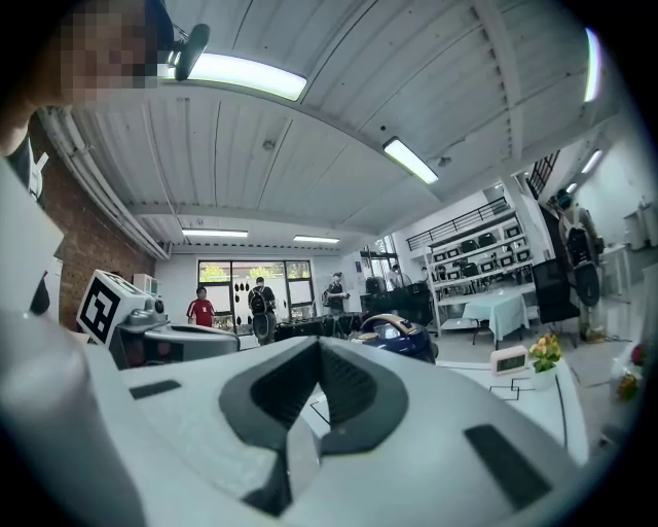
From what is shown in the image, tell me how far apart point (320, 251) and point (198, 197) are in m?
3.904

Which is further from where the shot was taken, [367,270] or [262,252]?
[367,270]

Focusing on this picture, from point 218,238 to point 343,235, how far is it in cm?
333.8

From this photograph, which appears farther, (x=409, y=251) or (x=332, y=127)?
(x=409, y=251)

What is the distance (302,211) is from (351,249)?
100.38 inches

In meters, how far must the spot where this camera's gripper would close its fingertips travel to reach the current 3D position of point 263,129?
1.960

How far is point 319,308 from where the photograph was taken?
4921mm

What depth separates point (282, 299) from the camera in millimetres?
4685

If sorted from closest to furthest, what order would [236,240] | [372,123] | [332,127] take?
[332,127] < [372,123] < [236,240]

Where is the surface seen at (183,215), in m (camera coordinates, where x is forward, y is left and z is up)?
(2.066, 2.306, 0.795)

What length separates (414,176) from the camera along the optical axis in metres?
2.031

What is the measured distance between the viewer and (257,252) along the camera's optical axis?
4.416 m

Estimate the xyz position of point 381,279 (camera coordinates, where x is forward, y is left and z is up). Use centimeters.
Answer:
(549.5, -229.3, -62.6)

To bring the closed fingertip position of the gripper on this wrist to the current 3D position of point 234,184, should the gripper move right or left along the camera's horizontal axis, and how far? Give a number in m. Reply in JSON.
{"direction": "left", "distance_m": 1.243}

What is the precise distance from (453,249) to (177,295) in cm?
636.1

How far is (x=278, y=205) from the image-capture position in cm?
267.3

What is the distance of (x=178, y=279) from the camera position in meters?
3.216

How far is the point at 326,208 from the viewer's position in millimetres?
3001

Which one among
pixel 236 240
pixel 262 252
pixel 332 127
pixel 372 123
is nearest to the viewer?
pixel 332 127

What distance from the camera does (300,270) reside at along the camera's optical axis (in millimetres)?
5090

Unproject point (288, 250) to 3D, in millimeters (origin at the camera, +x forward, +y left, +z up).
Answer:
(4924, 1017, 384)

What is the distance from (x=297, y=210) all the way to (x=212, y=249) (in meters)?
2.734

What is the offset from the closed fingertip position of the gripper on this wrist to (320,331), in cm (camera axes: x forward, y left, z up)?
(175.2, -1.1, -82.1)

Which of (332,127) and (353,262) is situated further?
(353,262)

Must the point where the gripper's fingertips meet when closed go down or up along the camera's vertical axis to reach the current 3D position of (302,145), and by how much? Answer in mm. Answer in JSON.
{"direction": "up", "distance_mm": 1440}

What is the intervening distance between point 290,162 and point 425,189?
7.714 ft

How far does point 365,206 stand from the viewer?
3.051 metres
